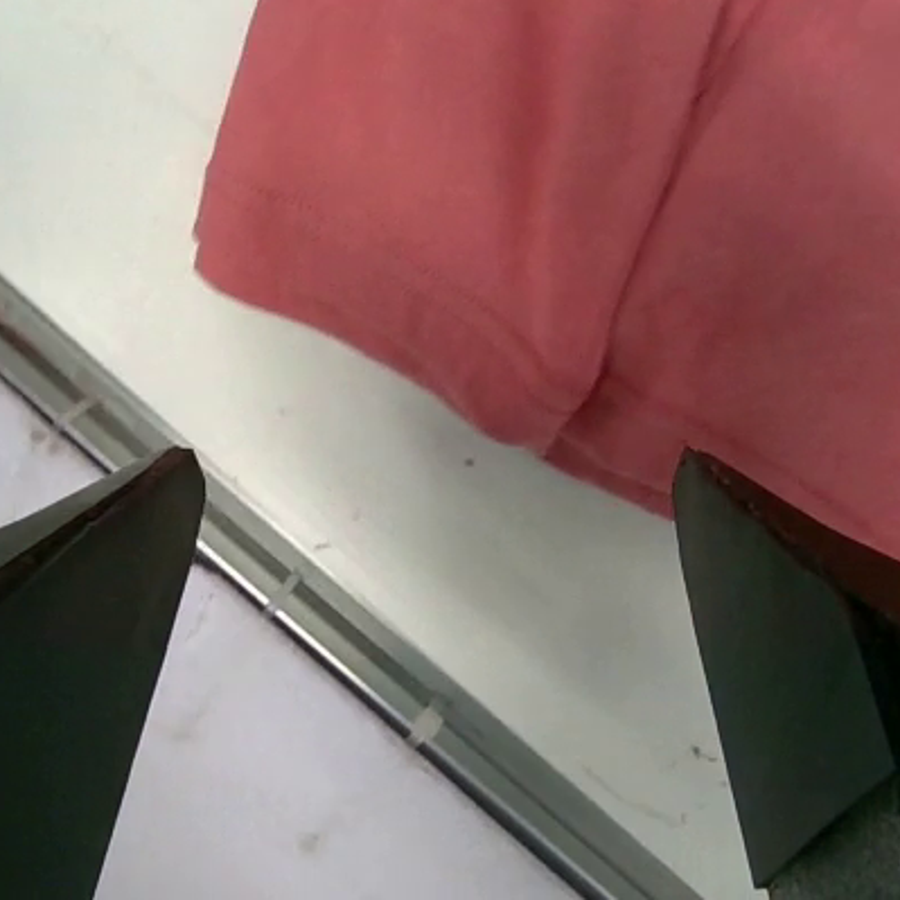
1. please estimate depth for the metal rail near (319, 607)
Roughly is fine. Tell me briefly.
29 centimetres, roughly.
2. Does the end effector have to travel left to line up with the metal rail near (319, 607)?
yes
3. What's the fingertip-to-target distance if the target is the hem near (474, 348)? Roughly is fine. Tell me briefly.
Roughly 7 centimetres.
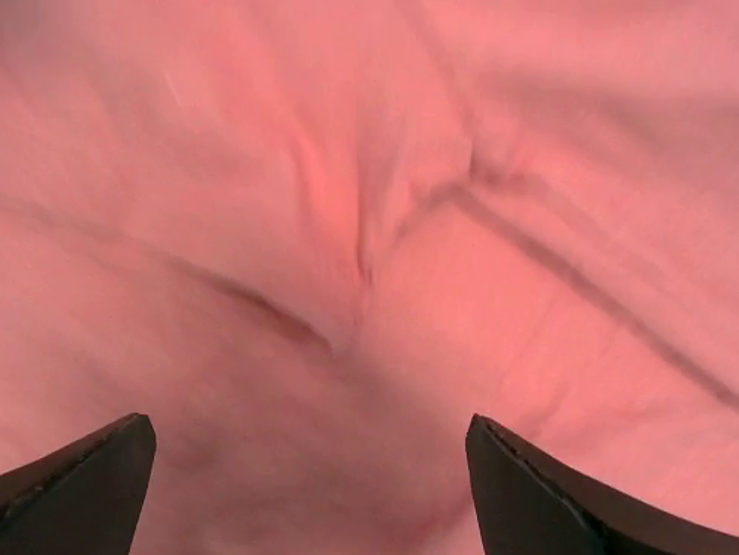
4. please estimate depth for the fabric near (305, 177)
Roughly is fine. Tell me briefly.
21 centimetres, roughly.
